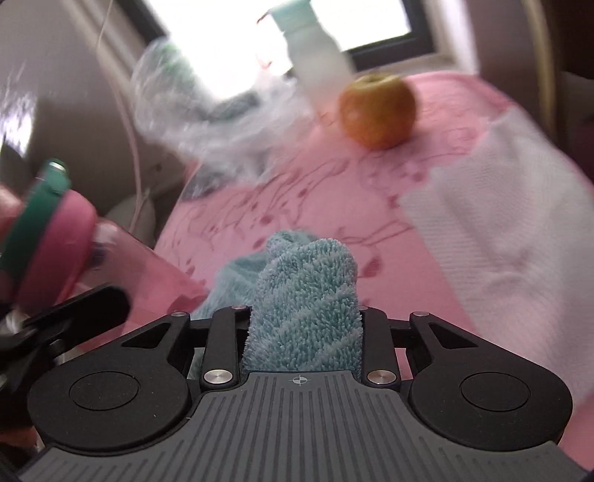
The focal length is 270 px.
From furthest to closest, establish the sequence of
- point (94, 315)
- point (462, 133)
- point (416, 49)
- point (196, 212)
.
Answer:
point (416, 49)
point (196, 212)
point (462, 133)
point (94, 315)

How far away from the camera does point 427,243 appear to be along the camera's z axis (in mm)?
172

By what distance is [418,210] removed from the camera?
0.628 feet

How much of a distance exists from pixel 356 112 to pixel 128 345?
0.241 meters

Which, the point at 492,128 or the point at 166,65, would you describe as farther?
the point at 166,65

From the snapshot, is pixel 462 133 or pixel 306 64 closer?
pixel 462 133

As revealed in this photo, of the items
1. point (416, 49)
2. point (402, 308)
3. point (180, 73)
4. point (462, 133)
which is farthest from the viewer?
point (416, 49)

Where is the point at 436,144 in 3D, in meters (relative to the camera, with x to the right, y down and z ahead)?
(0.124, -0.082, 0.227)

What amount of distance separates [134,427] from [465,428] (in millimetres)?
64

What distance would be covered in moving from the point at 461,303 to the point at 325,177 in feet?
0.560

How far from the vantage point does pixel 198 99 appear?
0.283m

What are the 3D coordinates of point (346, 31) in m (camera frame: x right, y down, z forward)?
(0.078, -0.353, 0.388)

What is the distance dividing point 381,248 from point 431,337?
11.9cm

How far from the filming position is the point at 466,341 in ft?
0.222

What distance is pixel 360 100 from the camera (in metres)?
0.225

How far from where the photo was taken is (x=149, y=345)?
0.071m

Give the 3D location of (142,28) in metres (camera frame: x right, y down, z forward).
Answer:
(-0.300, -0.384, 0.348)

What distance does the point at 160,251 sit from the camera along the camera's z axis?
1.049ft

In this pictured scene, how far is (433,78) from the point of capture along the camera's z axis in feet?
1.012

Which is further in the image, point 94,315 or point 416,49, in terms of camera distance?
point 416,49

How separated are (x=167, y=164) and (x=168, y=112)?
9.52 inches

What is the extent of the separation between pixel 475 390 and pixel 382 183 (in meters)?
0.198

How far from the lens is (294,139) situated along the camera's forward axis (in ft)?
0.974
